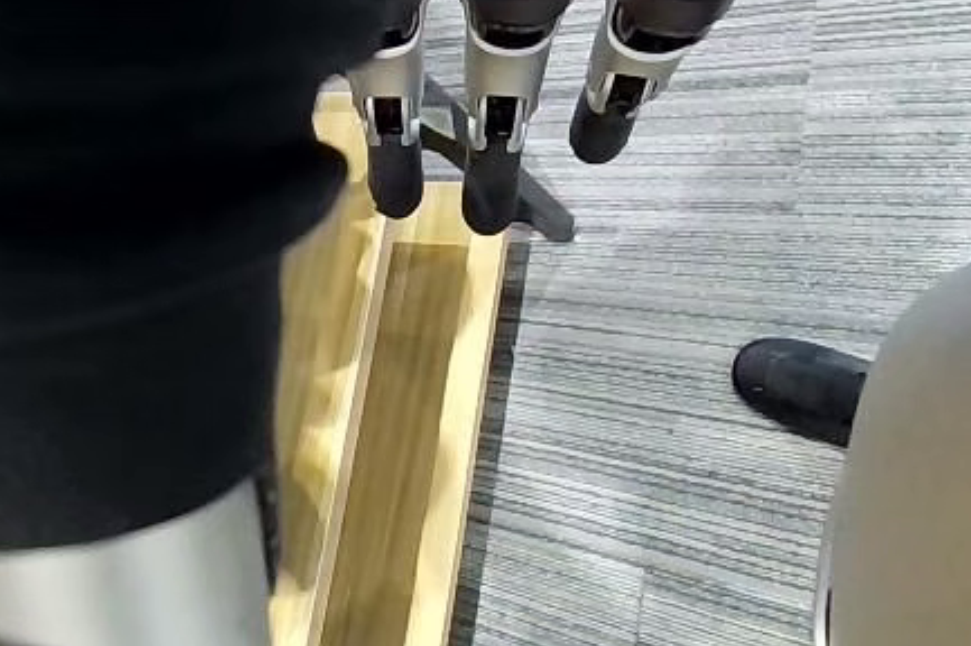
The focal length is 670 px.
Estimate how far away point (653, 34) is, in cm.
10.8
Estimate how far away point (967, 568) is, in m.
0.117
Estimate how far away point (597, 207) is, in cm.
59.9
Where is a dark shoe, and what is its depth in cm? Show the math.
Position in the image: (803, 384)
Opposite edges: (785, 424), (806, 344)
Size in pixels = sqrt((806 - 785)^2 + (424 - 344)^2) = 83 px
Physical size: about 6.1 cm
Depth = focal length * physical size / size in pixels = 670 * 6.1 / 83 = 49.2 cm
